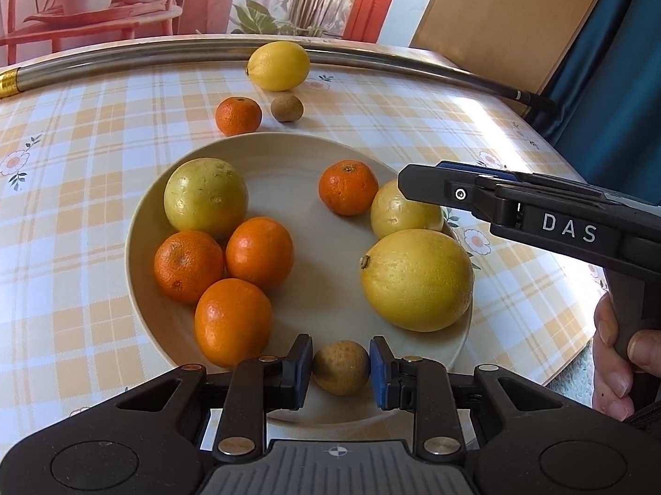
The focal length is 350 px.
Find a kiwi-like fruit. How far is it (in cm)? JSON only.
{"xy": [287, 107], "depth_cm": 27.9}
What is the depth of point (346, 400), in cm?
14.1
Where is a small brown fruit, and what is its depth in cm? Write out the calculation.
Pixel: (341, 373)
Edge pixels: (340, 340), (340, 396)
Apparent size = 396 - 340 = 56 px
Actual size: about 2.3 cm
Distance = focal length * actual size / apparent size = 350 * 2.3 / 56 = 14.4 cm
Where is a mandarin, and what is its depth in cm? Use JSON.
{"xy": [238, 116], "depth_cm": 24.1}
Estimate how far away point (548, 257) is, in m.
0.292
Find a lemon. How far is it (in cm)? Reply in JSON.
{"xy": [279, 65], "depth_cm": 29.1}
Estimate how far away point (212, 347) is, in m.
0.133
